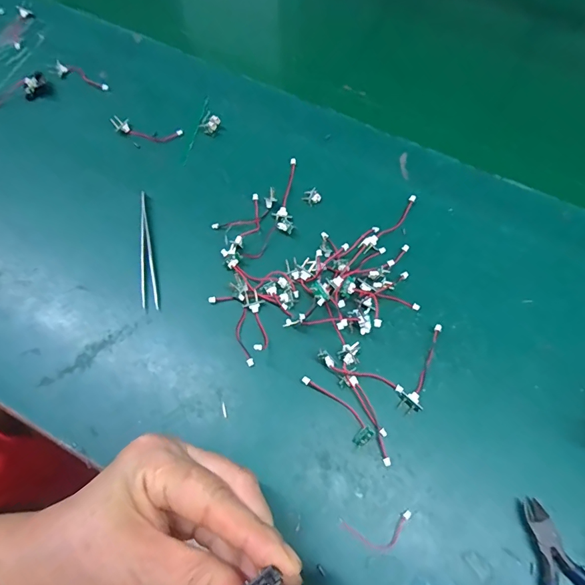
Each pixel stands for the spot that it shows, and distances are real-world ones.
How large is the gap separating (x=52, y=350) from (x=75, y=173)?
0.15m

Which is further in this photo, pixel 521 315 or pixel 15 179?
pixel 15 179

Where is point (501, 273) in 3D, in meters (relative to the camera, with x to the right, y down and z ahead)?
(0.165, -0.015, 0.328)

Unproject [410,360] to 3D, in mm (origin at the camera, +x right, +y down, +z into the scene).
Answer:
(83, 48, 294)

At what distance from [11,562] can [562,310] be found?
0.38m

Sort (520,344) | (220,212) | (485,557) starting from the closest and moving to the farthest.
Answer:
(485,557) → (520,344) → (220,212)

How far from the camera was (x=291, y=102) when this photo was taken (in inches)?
15.68

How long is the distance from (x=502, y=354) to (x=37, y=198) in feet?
1.27

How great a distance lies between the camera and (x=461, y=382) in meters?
0.29

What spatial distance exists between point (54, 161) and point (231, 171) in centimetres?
15.4

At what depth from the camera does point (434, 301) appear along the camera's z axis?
12.34 inches

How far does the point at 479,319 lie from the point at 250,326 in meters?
0.17

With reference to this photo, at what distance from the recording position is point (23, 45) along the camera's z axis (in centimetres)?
42.8

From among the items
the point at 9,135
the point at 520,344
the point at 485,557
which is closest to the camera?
the point at 485,557

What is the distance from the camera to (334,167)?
367mm

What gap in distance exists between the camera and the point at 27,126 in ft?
1.25

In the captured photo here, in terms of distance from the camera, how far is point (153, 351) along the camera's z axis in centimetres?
29.6

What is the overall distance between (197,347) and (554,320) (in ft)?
0.87

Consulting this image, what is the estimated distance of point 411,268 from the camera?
32.1 centimetres

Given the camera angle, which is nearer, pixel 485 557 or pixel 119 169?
pixel 485 557

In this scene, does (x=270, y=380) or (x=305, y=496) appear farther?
(x=270, y=380)

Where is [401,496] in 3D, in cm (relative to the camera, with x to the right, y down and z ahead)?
(6.8, 12.7, 25.9)

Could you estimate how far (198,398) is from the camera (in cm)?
28.1
